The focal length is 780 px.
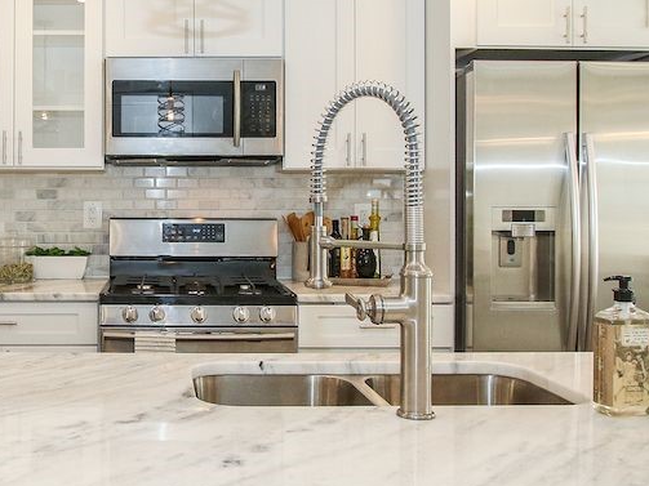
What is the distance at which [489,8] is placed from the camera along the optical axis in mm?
3234

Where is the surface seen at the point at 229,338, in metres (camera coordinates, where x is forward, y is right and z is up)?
(3.06, -0.39, -0.37)

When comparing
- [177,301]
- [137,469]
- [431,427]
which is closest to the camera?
[137,469]

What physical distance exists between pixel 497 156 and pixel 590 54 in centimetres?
75

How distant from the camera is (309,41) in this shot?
11.0 feet

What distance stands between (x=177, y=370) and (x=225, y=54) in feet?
6.39

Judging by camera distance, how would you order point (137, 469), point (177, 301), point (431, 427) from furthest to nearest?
point (177, 301)
point (431, 427)
point (137, 469)

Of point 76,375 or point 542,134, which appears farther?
point 542,134

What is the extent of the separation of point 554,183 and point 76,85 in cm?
199

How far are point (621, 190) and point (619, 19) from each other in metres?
0.72

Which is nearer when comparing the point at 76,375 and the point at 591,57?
the point at 76,375

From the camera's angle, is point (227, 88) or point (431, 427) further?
point (227, 88)

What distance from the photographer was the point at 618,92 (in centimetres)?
316

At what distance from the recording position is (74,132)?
324 centimetres

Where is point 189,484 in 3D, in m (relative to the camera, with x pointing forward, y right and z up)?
(1.02, -0.18, -0.31)

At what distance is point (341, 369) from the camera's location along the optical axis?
1771 mm

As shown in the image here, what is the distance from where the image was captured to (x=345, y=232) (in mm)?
3679

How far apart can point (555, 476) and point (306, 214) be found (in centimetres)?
260

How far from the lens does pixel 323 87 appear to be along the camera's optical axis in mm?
3379

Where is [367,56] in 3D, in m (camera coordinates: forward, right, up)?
(3.40, 0.17, 0.82)

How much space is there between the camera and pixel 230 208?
11.9 feet

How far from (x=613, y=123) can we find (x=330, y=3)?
122 cm

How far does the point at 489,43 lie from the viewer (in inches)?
128
